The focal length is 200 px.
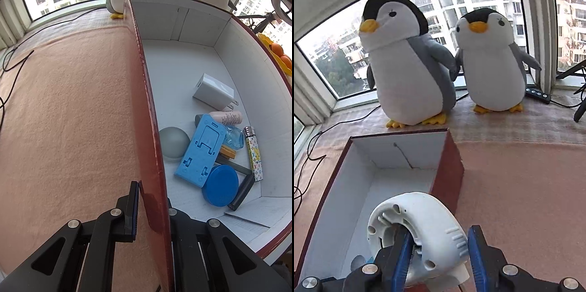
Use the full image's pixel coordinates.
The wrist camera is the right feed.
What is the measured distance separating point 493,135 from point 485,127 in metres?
0.03

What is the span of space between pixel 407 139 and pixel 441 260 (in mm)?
240

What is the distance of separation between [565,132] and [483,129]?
0.546 ft

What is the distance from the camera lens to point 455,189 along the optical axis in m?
0.31

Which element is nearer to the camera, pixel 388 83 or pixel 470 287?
pixel 470 287

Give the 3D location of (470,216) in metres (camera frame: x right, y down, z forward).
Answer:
(0.047, 0.106, 0.296)

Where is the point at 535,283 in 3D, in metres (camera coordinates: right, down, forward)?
(0.038, 0.051, 0.059)

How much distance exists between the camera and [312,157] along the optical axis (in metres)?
0.55

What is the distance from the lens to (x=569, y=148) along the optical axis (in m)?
0.32

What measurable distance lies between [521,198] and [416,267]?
23.5 centimetres

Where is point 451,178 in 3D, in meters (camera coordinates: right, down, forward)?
(0.016, 0.047, 0.287)

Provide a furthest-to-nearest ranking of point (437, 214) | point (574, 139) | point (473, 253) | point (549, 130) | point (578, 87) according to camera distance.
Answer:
point (578, 87) > point (549, 130) > point (574, 139) > point (437, 214) > point (473, 253)

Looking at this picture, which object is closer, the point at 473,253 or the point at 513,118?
the point at 473,253

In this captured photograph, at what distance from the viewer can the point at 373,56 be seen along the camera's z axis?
375mm

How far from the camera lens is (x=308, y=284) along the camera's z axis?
54 mm

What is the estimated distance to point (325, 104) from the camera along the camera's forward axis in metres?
0.65

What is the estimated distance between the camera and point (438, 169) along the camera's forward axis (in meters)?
0.24

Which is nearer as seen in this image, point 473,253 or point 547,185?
point 473,253

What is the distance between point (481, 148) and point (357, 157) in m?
0.23

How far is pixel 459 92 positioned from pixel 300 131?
582 millimetres

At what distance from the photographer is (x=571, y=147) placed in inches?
12.45

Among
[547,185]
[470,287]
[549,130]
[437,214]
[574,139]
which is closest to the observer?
[437,214]

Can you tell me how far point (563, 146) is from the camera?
0.32 meters
